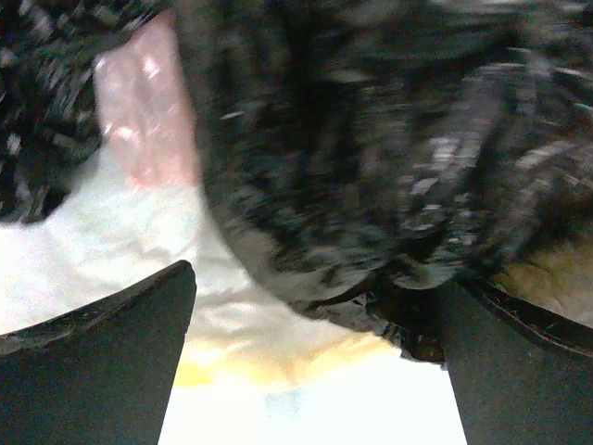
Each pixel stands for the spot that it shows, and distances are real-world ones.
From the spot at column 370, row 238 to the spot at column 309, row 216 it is 1.6 cm.
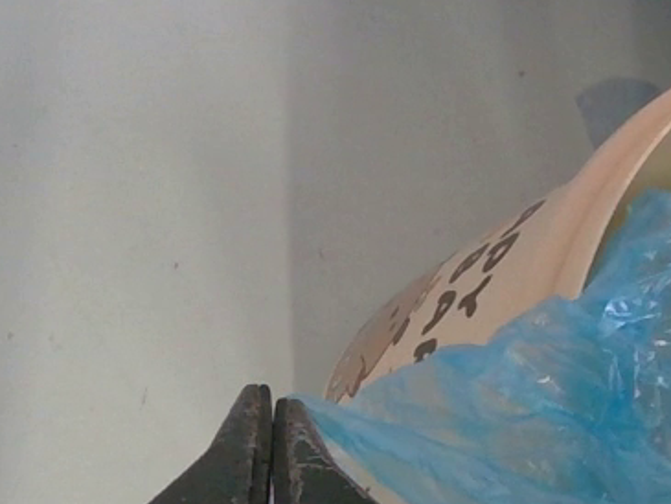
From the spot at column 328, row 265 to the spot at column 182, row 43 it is 14.0 cm.
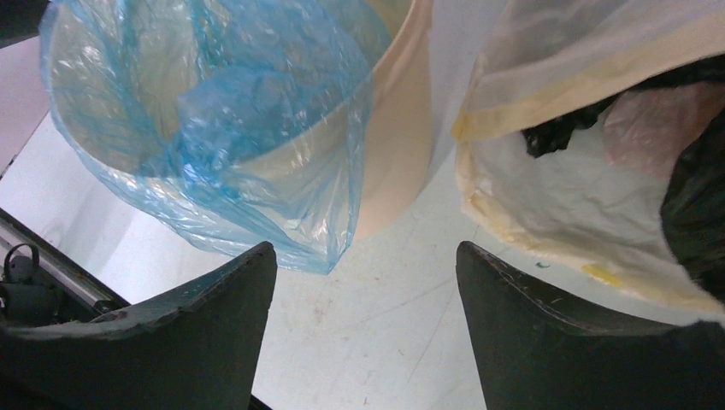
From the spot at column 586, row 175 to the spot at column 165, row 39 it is 39.9 cm.
